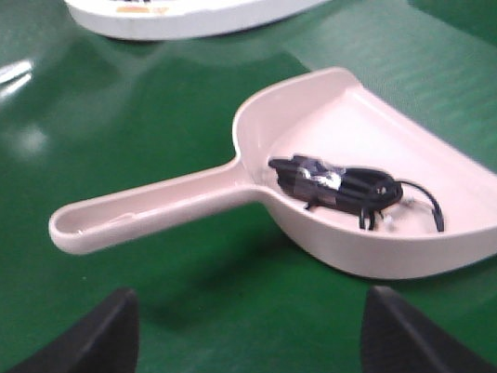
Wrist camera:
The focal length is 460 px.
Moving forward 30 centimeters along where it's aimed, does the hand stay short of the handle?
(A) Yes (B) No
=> (B)
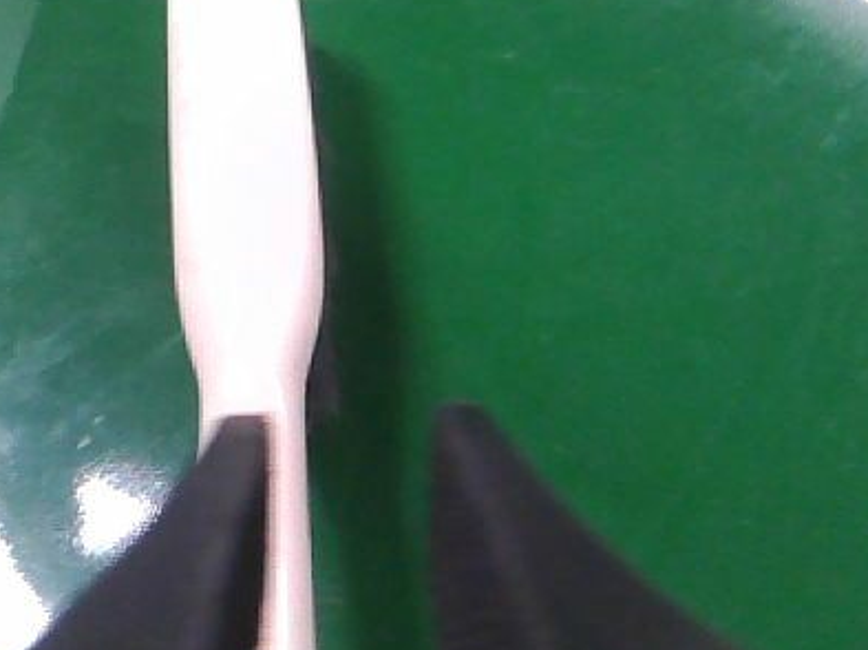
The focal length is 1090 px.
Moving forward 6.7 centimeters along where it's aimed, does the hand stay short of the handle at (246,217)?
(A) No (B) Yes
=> (B)
